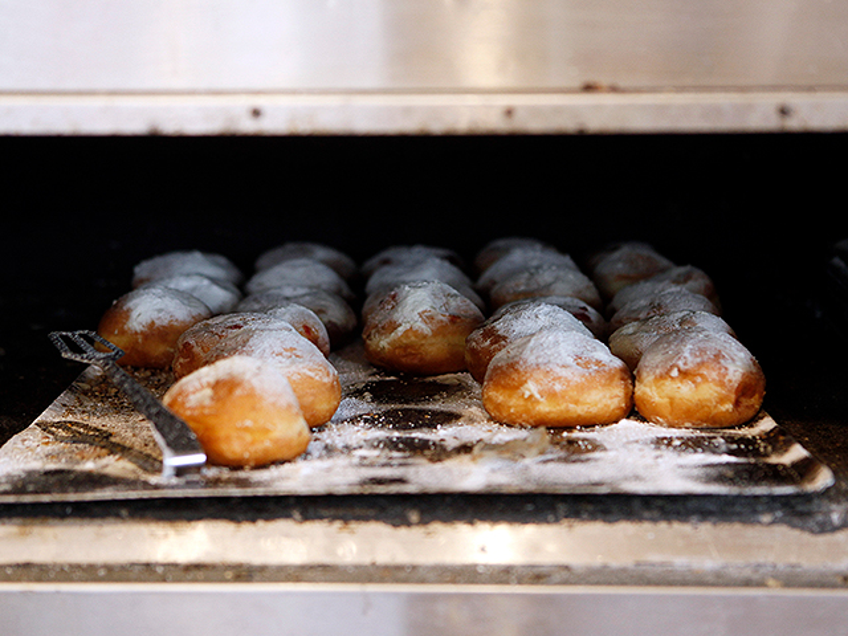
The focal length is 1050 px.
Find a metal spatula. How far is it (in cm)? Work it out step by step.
Location: (141, 399)
Endpoints: (72, 331), (199, 467)
Apparent span = √((199 - 72)² + (467 - 331)²) = 186 px
True span ≈ 10.4 cm
Distance from the camera = focal length · true span / apparent span = 1050 · 10.4 / 186 = 58.7 cm
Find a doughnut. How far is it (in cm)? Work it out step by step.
Location: (557, 382)
Endpoints: (484, 380), (632, 384)
Apparent span = √((632 - 484)² + (384 - 380)²) = 148 px
True span ≈ 9.2 cm
Distance from the camera = focal length · true span / apparent span = 1050 · 9.2 / 148 = 65.3 cm
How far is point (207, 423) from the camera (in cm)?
59.4
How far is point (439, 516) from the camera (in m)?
0.569
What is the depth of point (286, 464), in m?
0.604
